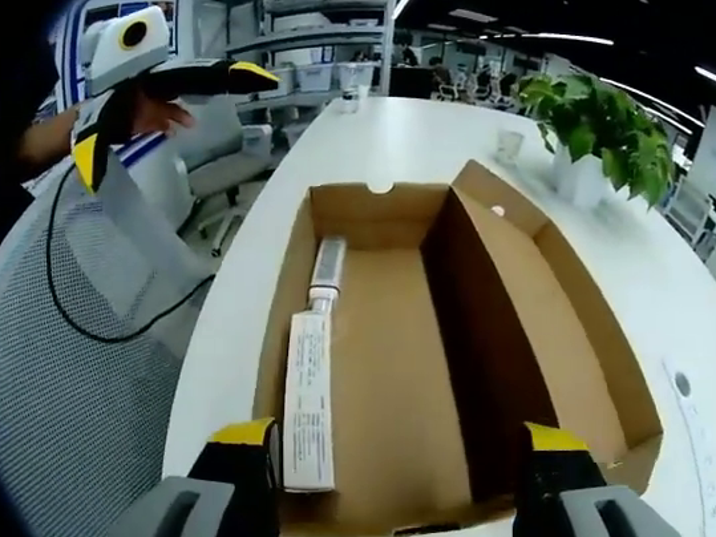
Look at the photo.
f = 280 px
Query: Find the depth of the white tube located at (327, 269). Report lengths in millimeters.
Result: 277 mm
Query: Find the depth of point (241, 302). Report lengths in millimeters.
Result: 289 mm
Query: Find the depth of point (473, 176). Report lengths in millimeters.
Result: 278 mm
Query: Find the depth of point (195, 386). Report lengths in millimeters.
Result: 215 mm
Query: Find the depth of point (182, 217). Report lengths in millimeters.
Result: 1762 mm
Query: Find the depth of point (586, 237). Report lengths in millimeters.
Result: 376 mm
